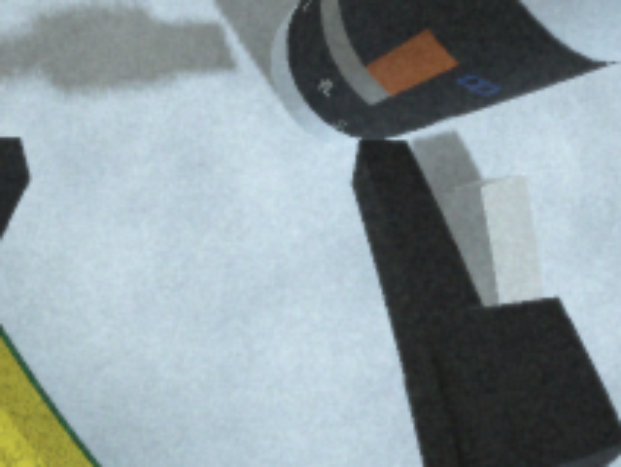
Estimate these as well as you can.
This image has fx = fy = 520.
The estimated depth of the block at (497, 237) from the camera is 157 millimetres.
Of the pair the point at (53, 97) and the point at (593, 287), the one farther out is the point at (593, 287).
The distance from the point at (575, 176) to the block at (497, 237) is 74 millimetres.
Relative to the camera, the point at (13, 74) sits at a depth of 122 millimetres.
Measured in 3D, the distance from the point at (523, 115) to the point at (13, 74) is 181 millimetres.
